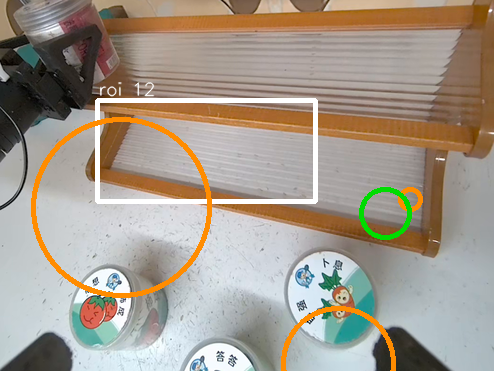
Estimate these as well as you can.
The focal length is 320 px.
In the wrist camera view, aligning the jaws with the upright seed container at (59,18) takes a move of 17.1 centimeters to the left and 7.3 centimeters up.
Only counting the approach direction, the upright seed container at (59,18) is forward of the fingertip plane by 30.8 centimeters.
